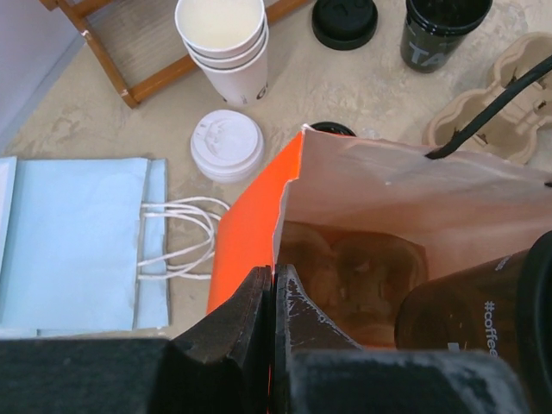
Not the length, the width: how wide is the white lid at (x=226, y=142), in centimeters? Roughly 8.7 centimeters
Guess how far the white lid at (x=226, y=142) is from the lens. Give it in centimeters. Roughly 45.1 centimeters
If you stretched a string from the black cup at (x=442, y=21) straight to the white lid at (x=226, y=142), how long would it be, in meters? Roughly 0.280 meters
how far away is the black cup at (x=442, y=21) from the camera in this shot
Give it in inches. Roughly 15.9 inches
